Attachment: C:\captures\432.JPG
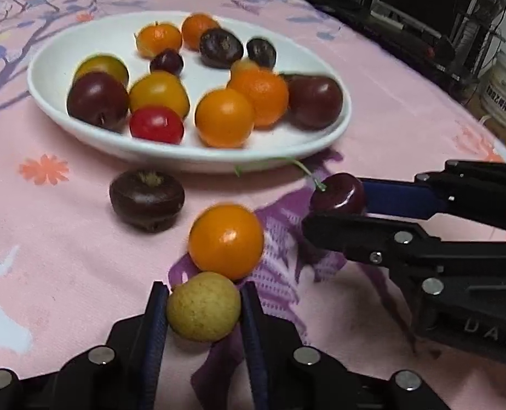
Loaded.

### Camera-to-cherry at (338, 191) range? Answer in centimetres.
15.4 centimeters

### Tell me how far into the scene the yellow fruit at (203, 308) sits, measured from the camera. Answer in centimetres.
10.4 centimeters

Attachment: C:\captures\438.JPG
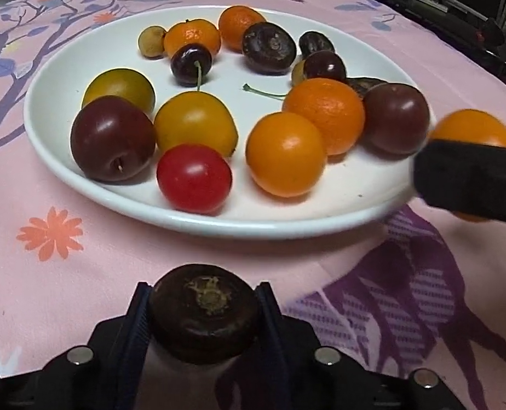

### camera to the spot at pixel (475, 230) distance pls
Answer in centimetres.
17.4 centimeters

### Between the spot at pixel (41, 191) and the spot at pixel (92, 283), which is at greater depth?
the spot at pixel (41, 191)

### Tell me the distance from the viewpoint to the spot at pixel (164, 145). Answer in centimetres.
14.8 centimeters

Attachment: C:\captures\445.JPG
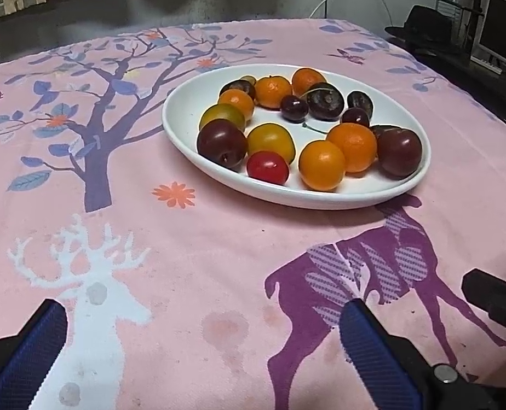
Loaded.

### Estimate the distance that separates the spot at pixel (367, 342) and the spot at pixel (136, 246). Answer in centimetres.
16.7 centimeters

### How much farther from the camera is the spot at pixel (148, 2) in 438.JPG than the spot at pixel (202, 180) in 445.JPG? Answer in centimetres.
7.9 centimeters

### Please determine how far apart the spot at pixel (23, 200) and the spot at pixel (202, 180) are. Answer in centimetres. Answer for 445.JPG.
15.6 centimeters

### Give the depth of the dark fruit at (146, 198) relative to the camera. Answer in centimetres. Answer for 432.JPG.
15.1 centimeters

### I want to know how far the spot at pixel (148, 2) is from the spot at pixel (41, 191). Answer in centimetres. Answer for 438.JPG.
31.7 centimeters

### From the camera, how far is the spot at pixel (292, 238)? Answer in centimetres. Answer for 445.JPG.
23.2 centimeters

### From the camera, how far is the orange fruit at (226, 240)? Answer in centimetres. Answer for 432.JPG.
14.4 centimeters

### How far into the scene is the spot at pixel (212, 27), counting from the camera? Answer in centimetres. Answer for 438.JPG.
23.1 centimeters

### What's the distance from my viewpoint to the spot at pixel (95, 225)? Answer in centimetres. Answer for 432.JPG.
15.8 centimeters

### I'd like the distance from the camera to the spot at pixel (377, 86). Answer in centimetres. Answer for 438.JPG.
17.3 centimeters

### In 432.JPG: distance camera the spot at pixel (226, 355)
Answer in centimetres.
13.5 centimeters

